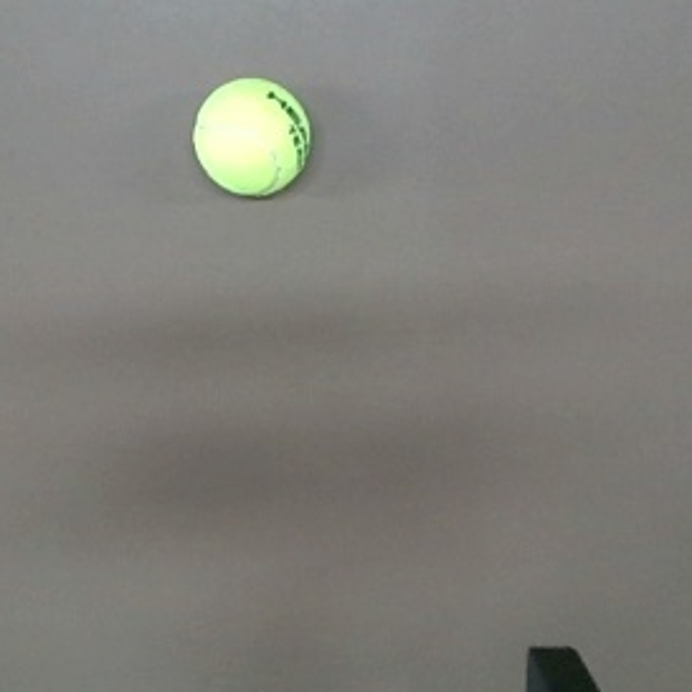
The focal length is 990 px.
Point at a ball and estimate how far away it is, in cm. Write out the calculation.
Location: (249, 140)
Opposite edges: (209, 95), (295, 181)
Size in the image = √((295 - 209)² + (181 - 95)²) = 122 px
Actual size ≈ 6.7 cm
Distance from the camera = focal length · actual size / size in the image = 990 · 6.7 / 122 = 54.4 cm
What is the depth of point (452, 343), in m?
0.61
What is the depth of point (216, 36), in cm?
57.4
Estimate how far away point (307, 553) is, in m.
0.65
